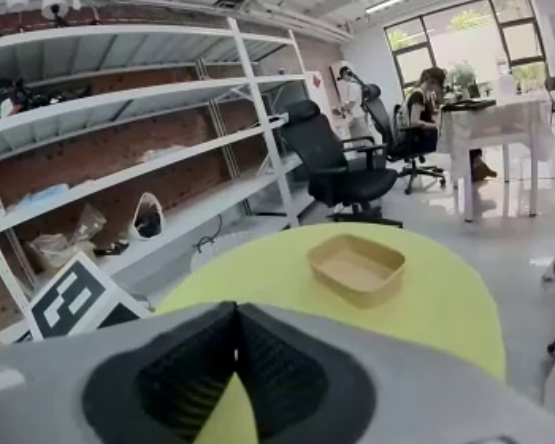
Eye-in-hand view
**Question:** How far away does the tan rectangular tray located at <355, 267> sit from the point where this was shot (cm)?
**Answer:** 47.3 cm

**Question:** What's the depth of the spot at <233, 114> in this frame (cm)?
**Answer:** 247.7 cm

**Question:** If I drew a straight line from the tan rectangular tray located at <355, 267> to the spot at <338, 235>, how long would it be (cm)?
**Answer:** 7.6 cm

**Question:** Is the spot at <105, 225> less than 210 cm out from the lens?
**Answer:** yes

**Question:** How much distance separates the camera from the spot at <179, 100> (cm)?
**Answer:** 165.8 cm

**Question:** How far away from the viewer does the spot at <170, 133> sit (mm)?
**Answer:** 1931 mm

